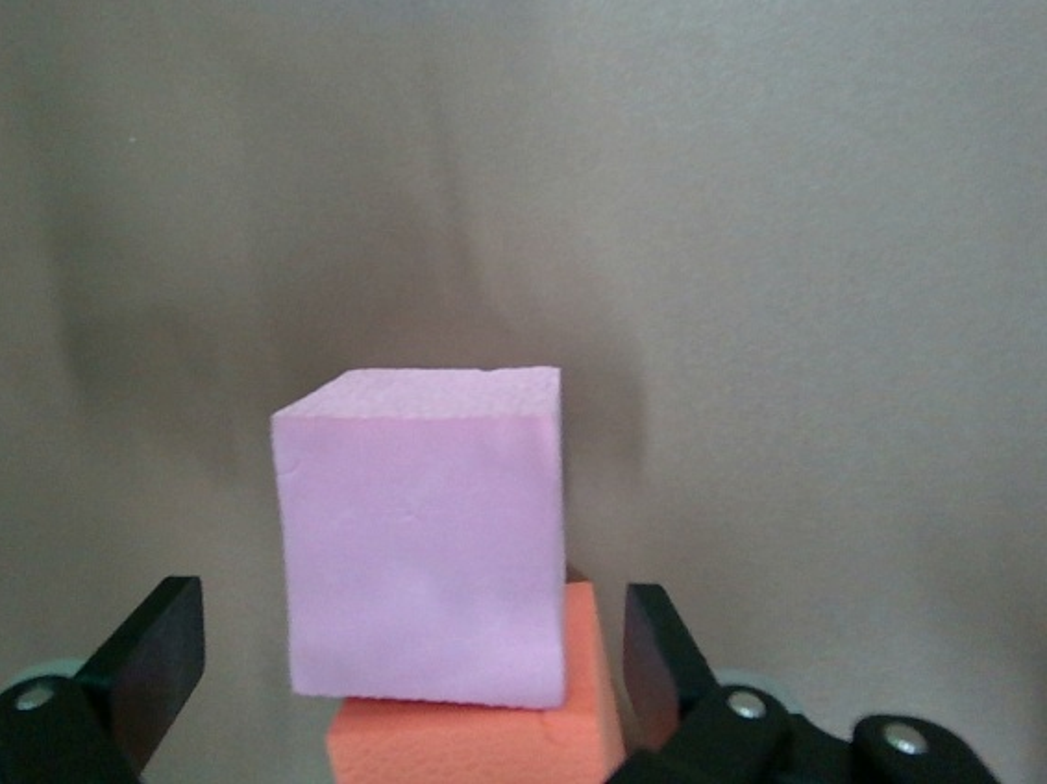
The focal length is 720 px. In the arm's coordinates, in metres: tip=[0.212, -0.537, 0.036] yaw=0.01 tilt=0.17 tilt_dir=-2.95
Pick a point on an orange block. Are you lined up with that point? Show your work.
Orange block: pixel (383, 742)
Going straight down, the gripper lands at: (415, 619)
Error right in the picture ≈ -0.003 m
Error up in the picture ≈ -0.019 m
Picture right, in the arm's axes = (cos(yaw), sin(yaw)) = (cos(0.01), sin(0.01)) = (1.000, 0.010)
Picture up, in the arm's axes = (-sin(yaw), cos(yaw)) = (-0.010, 1.000)
Move = error right · picture right + error up · picture up = -0.003 · (1.000, 0.010) + (-0.019) · (-0.010, 1.000) = (-0.003, -0.019) m
Target = tip + move = (0.212, -0.537) + (-0.003, -0.019) = (0.209, -0.556) m
Distance to move = √((-0.003)² + (-0.019)²) = 0.019 m
Lined up (within 0.02 m)? 0.019 < 0.02, so yes
